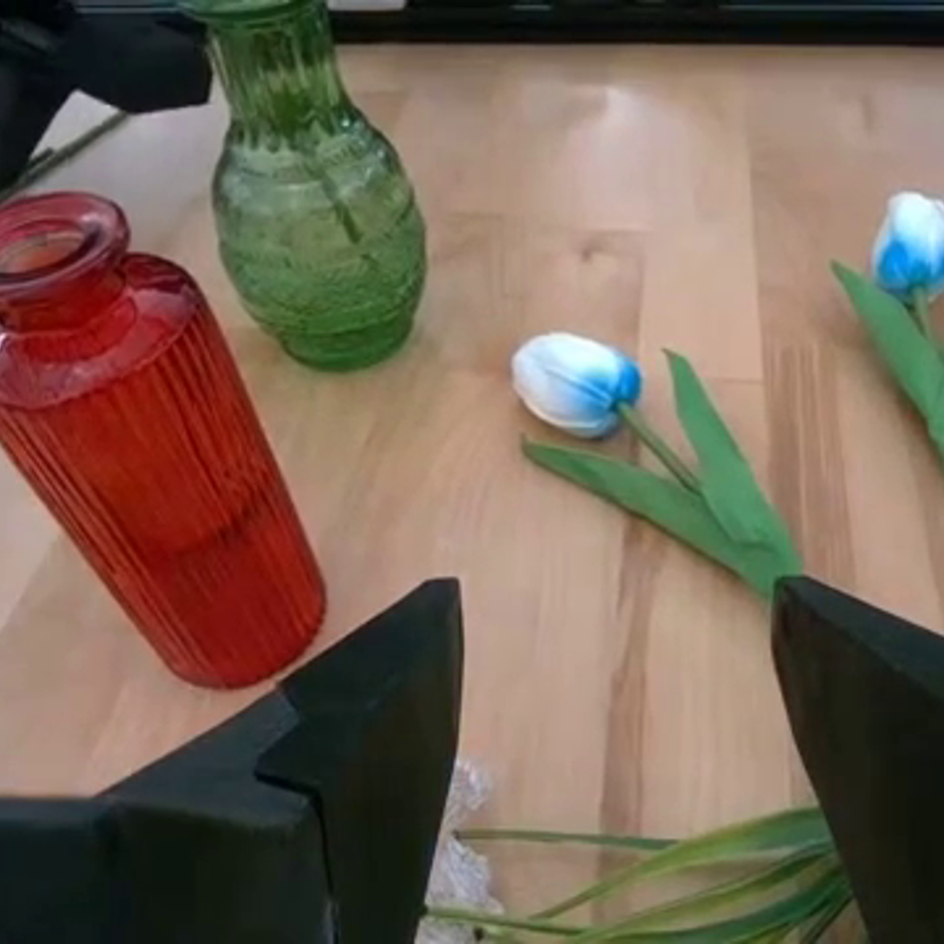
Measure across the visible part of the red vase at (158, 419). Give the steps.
Physical span ≈ 5.1 cm
Edges: (46, 504), (235, 363)
Span in the image = sqrt((235 - 46)^2 + (504 - 363)^2) = 236 px
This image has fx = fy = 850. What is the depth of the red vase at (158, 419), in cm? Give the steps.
Depth = focal length * physical span / span in the image = 850 * 5.1 / 236 = 18.4 cm
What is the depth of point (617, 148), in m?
0.44
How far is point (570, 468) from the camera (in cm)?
28.9
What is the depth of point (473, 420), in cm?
31.3
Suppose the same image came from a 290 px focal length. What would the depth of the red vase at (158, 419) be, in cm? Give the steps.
Depth = focal length * physical span / span in the image = 290 * 5.1 / 236 = 6.3 cm
